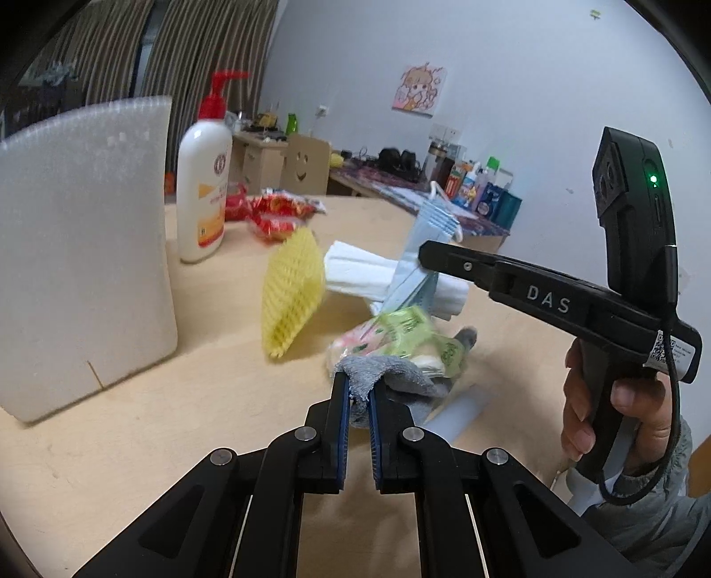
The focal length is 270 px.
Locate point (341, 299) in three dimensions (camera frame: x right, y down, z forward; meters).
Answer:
(-0.016, -0.010, 0.266)

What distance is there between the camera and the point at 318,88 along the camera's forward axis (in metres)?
1.65

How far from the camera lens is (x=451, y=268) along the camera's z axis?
15.2cm

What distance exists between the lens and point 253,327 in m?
0.21

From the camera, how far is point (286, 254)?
8.64 inches

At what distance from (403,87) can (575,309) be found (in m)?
1.62

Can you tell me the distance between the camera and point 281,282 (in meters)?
0.20

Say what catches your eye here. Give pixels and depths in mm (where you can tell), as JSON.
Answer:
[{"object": "lotion pump bottle", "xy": [205, 178], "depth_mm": 207}, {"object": "green snack packet", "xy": [400, 331], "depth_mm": 159}, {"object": "pale flat strip", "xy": [460, 411], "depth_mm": 180}, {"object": "mask", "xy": [413, 267], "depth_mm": 174}, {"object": "white foam block", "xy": [85, 249]}, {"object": "grey sock", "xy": [391, 371], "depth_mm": 118}]

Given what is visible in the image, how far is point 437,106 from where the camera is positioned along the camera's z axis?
1034mm

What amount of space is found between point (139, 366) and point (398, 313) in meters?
0.18

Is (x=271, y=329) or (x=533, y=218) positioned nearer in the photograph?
(x=271, y=329)

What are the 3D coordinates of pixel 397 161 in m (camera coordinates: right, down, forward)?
(0.182, -0.676, 1.111)

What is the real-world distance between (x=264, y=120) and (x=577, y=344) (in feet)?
9.66

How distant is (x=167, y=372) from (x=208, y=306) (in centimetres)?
7.5

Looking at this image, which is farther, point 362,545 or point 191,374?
point 191,374

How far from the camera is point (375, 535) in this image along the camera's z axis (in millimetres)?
108

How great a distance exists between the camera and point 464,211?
87.3cm

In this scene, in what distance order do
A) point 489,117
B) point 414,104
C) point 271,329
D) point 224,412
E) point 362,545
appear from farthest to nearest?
point 414,104, point 489,117, point 271,329, point 224,412, point 362,545
